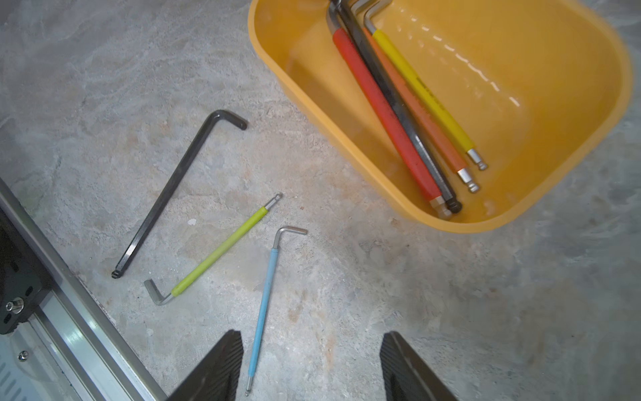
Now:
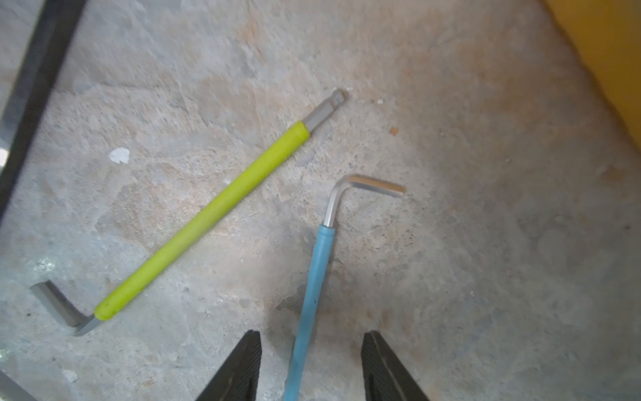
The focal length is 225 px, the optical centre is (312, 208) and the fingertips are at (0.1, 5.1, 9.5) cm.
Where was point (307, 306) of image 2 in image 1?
[266, 287]
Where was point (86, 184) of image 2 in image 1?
[176, 234]
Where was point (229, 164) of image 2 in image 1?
[236, 224]
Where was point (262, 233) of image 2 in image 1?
[248, 253]
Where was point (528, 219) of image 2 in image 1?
[363, 243]
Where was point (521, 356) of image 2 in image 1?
[373, 314]
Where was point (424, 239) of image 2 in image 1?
[318, 253]
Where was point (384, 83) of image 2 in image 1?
[297, 190]
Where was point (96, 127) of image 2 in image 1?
[184, 210]
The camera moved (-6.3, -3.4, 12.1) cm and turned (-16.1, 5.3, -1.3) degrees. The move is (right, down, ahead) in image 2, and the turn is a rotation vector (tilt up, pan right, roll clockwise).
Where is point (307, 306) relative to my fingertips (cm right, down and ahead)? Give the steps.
In image 1: (266, 287)
Lens distortion: small
With the camera's turn undone = (266, 287) rotated by (16.1, -5.3, 1.3) degrees = (246, 220)
Disparity in y = 220 - 306 = -86 px
Pixels from centre = 220 - 208 = 12 px
Depth = (focal length · move down - pixels from centre · move ahead) / disparity = (225 · (-3.4) - 12 · 12.1) / (-86) = (-765 - 145.2) / (-86) = -910.2 / (-86) = 10.6 cm
Right of the camera ≈ -0.3 cm
Down from the camera ≈ 4.3 cm
From the fingertips = (right, down, depth) - fingertips = (-0.3, 4.3, 10.6) - (0.1, 5.1, 9.5) = (-0.4, -0.8, 1.1) cm
Would closing now pinch that exact spot? maybe
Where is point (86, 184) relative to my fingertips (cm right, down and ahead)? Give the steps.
In image 1: (176, 234)
Lens distortion: small
With the camera's turn undone = (176, 234) rotated by (16.1, -5.3, 1.3) degrees = (144, 166)
Disparity in x = 144 - 86 = 58 px
Pixels from centre = 144 - 312 = -168 px
Depth = (focal length · move right - pixels from centre · move ahead) / disparity = (225 · (-6.3) - (-168) · 12.1) / 58 = (-1417.5 - (-2032.8)) / 58 = 615.3 / 58 = 10.6 cm
Right of the camera = (x - centre x) · depth / focal length = (86 - 312) · 10.6 / 225 = -10.6 cm
Down from the camera = (y - centre y) · depth / focal length = (184 - 208) · 10.6 / 225 = -1.1 cm
From the fingertips = (right, down, depth) - fingertips = (-10.6, -1.1, 10.6) - (0.1, 5.1, 9.5) = (-10.7, -6.2, 1.1) cm
Would closing now pinch that exact spot? no
